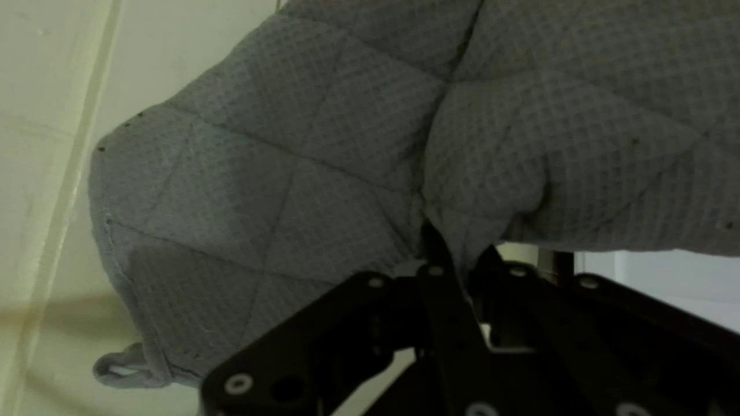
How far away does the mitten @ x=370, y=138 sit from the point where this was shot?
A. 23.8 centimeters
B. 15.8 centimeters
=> B
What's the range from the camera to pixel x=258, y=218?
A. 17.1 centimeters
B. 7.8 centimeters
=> A
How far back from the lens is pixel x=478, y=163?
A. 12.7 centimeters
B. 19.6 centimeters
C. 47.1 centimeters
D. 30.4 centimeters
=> A
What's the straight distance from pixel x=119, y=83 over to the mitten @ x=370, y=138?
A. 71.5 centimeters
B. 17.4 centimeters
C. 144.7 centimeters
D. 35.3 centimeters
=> B
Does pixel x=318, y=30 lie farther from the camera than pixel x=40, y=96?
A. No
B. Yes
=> A
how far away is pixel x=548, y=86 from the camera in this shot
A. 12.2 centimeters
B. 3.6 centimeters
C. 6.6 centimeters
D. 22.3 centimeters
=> A
